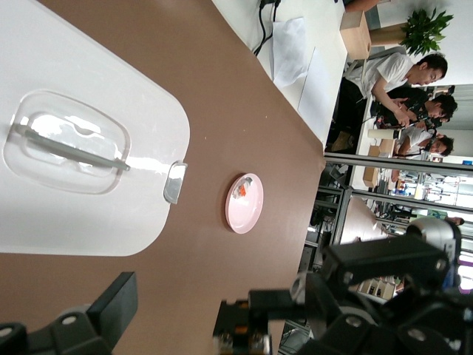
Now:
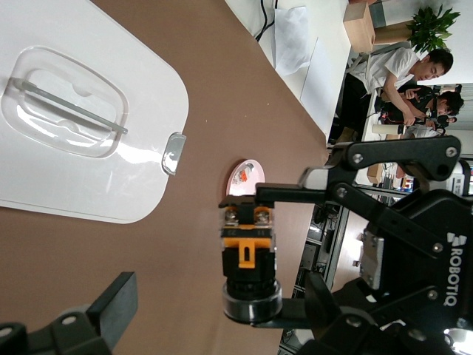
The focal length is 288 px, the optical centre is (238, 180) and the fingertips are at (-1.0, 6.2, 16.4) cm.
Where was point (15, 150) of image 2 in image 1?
[17, 196]
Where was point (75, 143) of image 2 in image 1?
[76, 182]
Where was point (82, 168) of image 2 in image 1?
[84, 206]
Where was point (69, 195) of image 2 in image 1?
[71, 234]
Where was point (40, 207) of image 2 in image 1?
[41, 249]
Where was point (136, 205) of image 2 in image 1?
[138, 237]
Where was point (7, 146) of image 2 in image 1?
[9, 192]
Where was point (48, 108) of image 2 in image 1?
[50, 150]
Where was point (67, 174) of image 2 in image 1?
[69, 214]
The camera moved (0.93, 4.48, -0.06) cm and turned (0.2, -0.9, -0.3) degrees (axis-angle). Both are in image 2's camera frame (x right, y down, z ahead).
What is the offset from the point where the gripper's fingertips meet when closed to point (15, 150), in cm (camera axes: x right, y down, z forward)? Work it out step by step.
Match in image 1: (17, 196)
Lens distortion: small
Without the rotation = (17, 196) rotated by (-0.2, 0.9, 0.3) degrees = (24, 196)
Disparity in y = 196 - 150 = 46 px
Pixels from centre = 196 - 180 = 16 px
Depth = (focal length × move down - pixels from centre × move ahead) / disparity = (288 × 4.48 - 16 × (-0.06)) / 46 = (1290.24 - (-0.96)) / 46 = 1291.2 / 46 = 28.1 cm
Right of the camera ≈ -22.1 cm
Down from the camera ≈ -3.0 cm
Offset = (right, down, depth) - fingertips = (-22.1, -3.0, 28.1) - (-1.0, 6.2, 16.4) = (-21.1, -9.2, 11.7) cm
Would closing now pinch that exact spot? no
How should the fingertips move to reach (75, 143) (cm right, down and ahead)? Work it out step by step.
Match in image 1: (76, 182)
Lens distortion: small
Without the rotation = (76, 182) rotated by (-0.2, 0.9, 0.3) degrees = (82, 182)
Disparity in y = 182 - 143 = 39 px
Pixels from centre = 182 - 180 = 2 px
Depth = (focal length × move down - pixels from centre × move ahead) / disparity = (288 × 4.48 - 2 × (-0.06)) / 39 = (1290.24 - (-0.12)) / 39 = 1290.36 / 39 = 33.1 cm
Right of the camera ≈ -19.1 cm
Down from the camera ≈ -4.4 cm
Offset = (right, down, depth) - fingertips = (-19.1, -4.4, 33.1) - (-1.0, 6.2, 16.4) = (-18.1, -10.6, 16.7) cm
Would closing now pinch that exact spot? no
